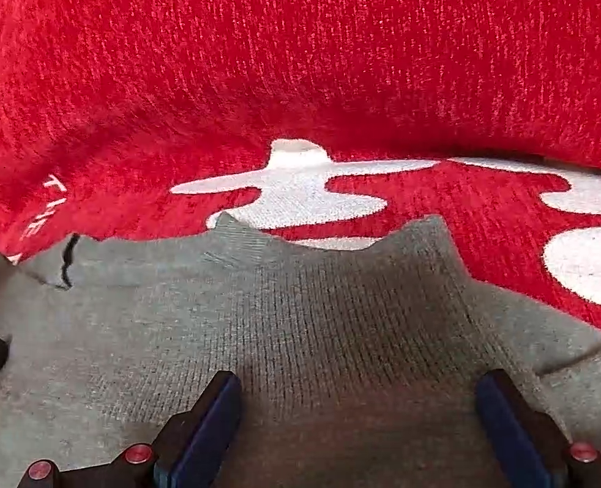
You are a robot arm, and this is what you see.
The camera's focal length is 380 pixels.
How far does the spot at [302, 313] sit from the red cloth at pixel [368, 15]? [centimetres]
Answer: Looks like 13.7 centimetres.
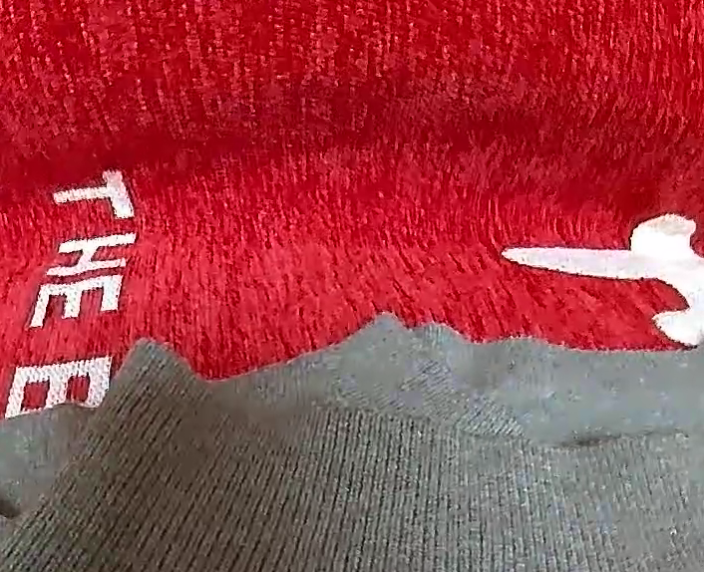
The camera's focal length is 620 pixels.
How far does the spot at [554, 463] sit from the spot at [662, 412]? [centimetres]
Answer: Looks like 5.5 centimetres.
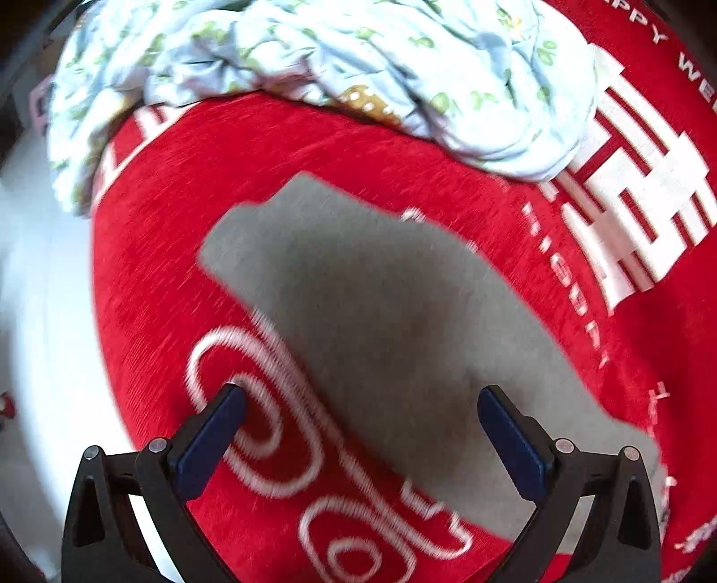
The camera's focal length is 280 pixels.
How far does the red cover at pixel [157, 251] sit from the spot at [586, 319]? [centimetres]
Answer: Looks like 33.9 centimetres.
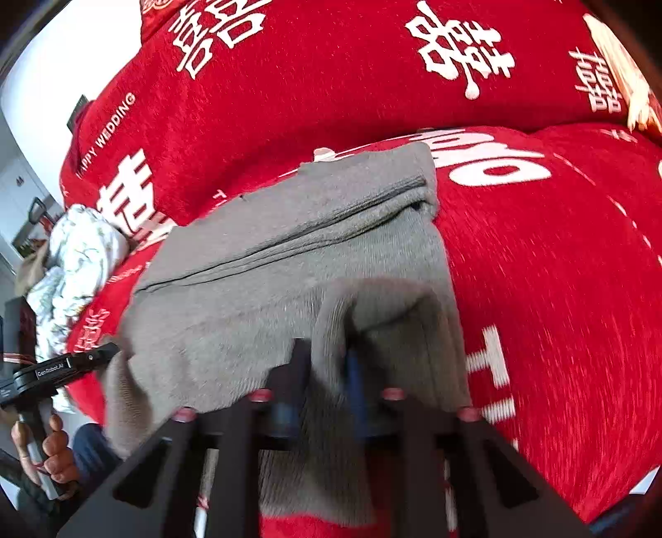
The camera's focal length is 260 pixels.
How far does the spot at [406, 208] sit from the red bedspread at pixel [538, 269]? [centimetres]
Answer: Looks like 10.4 centimetres.
